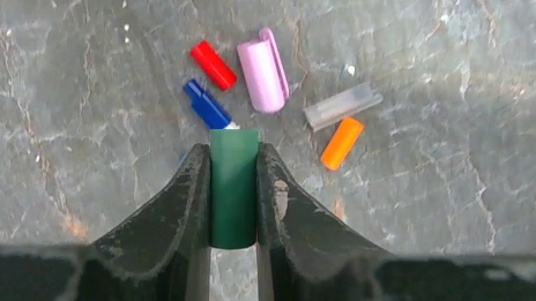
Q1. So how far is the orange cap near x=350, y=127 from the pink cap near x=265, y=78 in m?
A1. 0.059 m

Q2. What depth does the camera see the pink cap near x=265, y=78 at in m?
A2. 0.271 m

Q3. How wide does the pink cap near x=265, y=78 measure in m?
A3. 0.021 m

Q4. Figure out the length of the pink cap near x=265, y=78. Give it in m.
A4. 0.040 m

